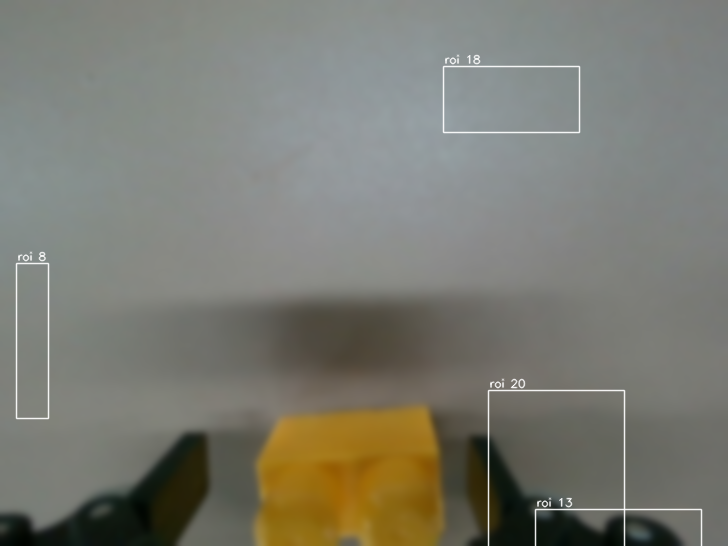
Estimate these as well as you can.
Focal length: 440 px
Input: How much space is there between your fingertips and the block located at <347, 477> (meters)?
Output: 0.020 metres
